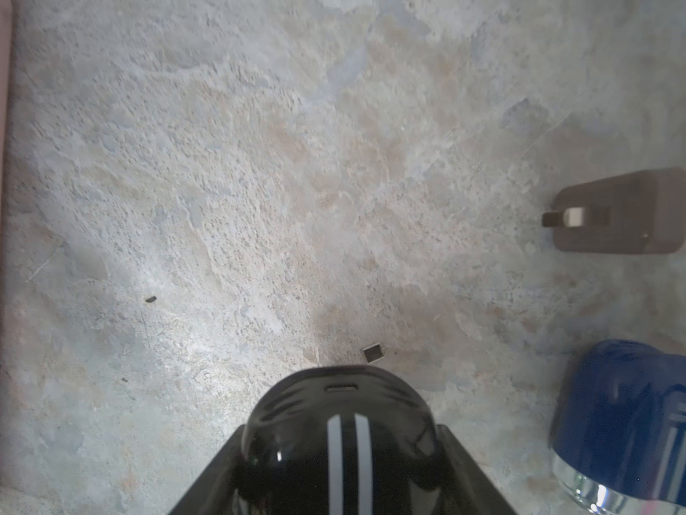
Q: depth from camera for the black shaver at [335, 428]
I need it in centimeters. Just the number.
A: 6.7
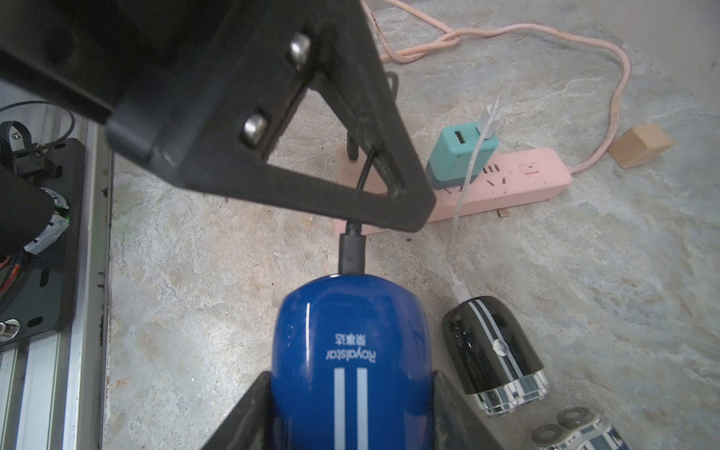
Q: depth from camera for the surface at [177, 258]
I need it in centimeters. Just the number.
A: 23.3
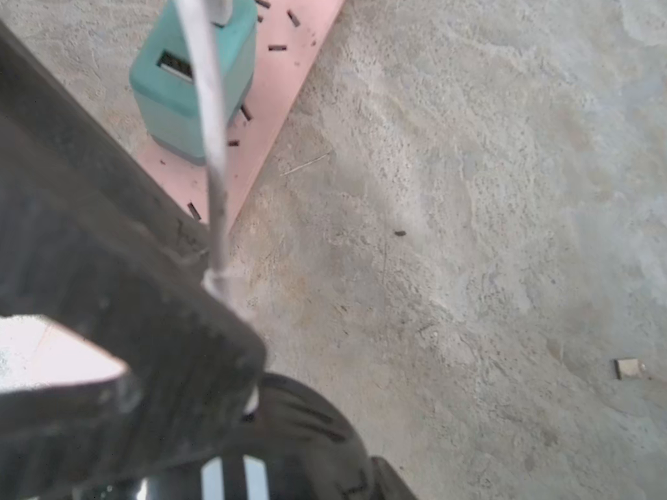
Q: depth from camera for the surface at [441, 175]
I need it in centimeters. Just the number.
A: 21.8
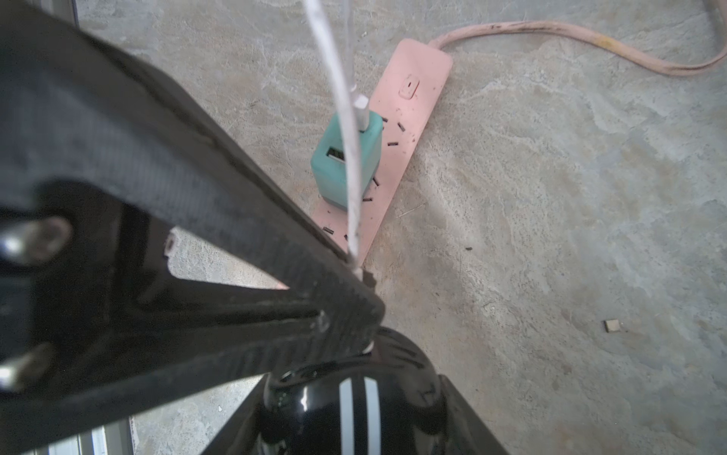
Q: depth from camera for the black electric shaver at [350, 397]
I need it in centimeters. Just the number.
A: 6.6
